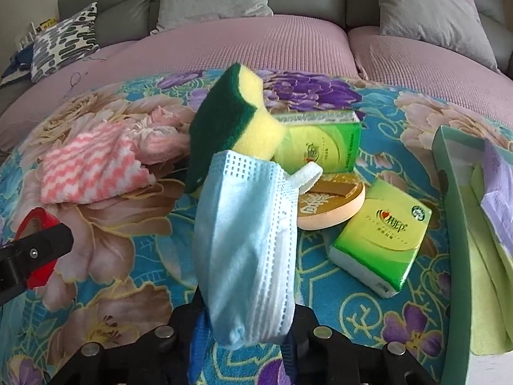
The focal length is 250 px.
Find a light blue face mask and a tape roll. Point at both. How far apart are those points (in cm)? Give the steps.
Light blue face mask: at (246, 216), depth ≈ 9.3 cm
Tape roll: at (39, 220), depth ≈ 12.6 cm
Difference across the image ≈ 13.7 cm
Depth difference = 12.6 - 9.3 = 3.3 cm
Total distance = √(difference across the image² + depth difference²) = √(13.7² + 3.3²) = 14.1 cm
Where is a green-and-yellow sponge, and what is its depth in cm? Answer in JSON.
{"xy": [234, 120], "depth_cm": 12.9}
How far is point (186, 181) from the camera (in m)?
0.166
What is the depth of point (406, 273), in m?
0.111
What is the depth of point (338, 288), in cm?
13.3
